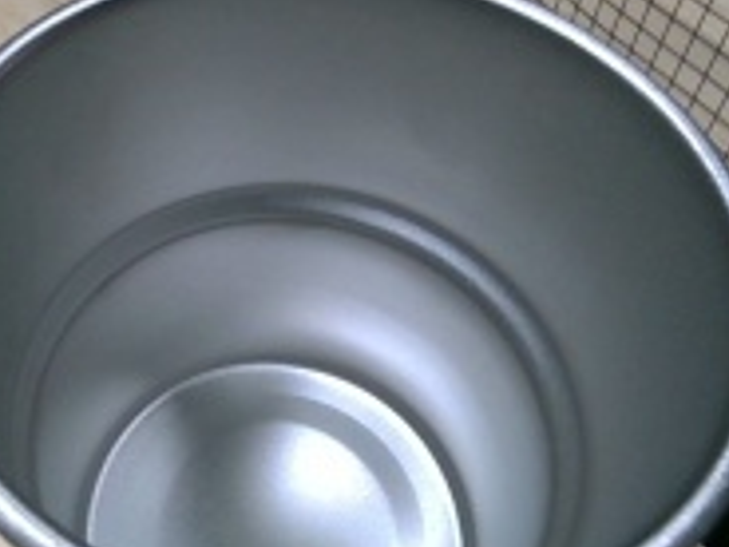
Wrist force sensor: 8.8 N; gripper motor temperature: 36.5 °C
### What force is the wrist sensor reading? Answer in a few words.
8.8 N

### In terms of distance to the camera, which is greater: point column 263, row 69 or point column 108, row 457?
Point column 108, row 457

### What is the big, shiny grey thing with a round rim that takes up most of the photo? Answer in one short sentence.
It is a metal container, like a cup or a canister.

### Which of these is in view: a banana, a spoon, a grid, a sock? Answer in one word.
Grid

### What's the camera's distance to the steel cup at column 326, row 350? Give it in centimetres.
Approximately 12.7 cm

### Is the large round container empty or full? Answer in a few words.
It looks empty.

